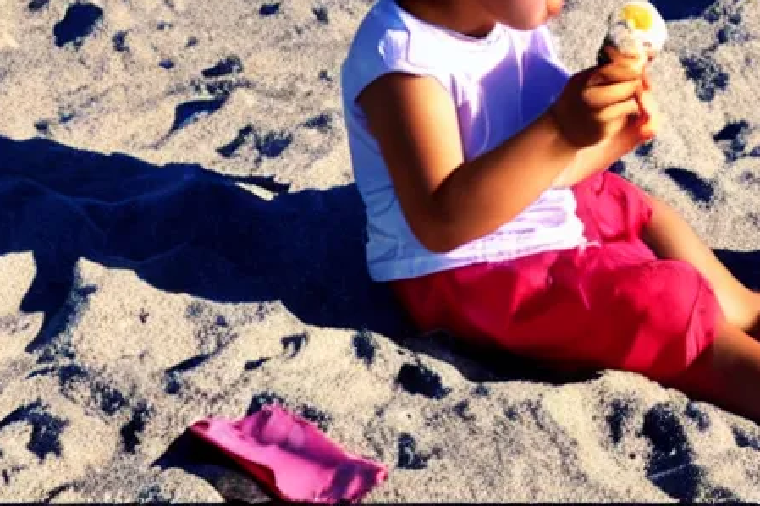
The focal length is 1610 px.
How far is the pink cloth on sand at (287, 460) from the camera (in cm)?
211.5
